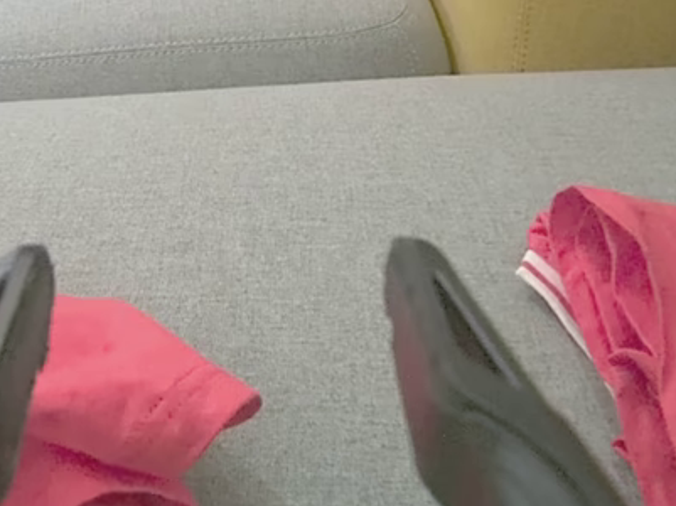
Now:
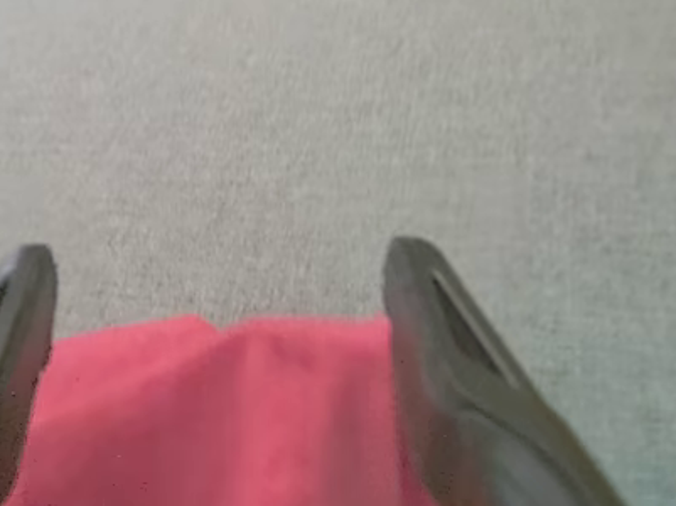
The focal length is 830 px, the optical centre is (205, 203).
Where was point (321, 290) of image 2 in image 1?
[89, 225]
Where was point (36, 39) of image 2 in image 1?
out of view
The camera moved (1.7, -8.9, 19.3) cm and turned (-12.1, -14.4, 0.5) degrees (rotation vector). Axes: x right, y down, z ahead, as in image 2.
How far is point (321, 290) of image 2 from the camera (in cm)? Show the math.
In image 1: (89, 225)
Lens distortion: small
With the camera's turn undone = (89, 225) rotated by (12.1, 14.4, -0.5) degrees = (299, 47)
Parallax in y = 47 - 290 = -243 px
Pixels from centre = 47 - 203 = -156 px
Depth = (focal length × move down - pixels from centre × move ahead) / parallax = (830 × (-8.9) - (-156) × 19.3) / (-243) = (-7387 - (-3010.8)) / (-243) = -4376.2 / (-243) = 18.0 cm
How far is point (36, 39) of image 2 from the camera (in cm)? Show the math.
In image 1: out of view, so can't triangulate
Estimated depth ≈ 32.0 cm
